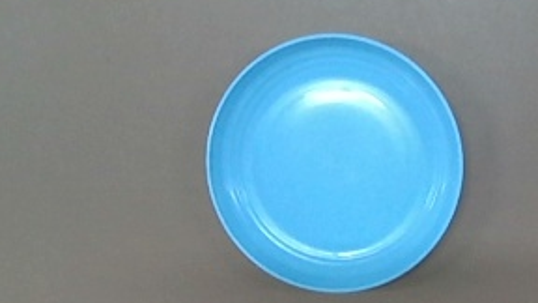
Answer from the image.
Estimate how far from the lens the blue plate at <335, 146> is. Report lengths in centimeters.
About 56.8 cm
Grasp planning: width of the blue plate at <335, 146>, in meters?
About 0.196 m
